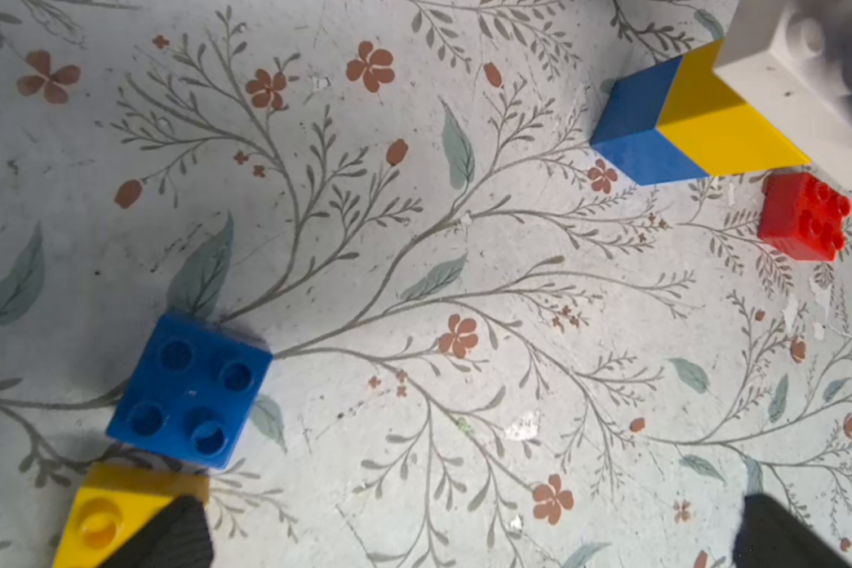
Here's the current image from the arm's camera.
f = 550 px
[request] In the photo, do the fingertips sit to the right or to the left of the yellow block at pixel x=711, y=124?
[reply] Left.
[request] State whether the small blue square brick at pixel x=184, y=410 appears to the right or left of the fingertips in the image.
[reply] Left.
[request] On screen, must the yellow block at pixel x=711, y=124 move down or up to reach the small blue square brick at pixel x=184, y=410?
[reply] Down.
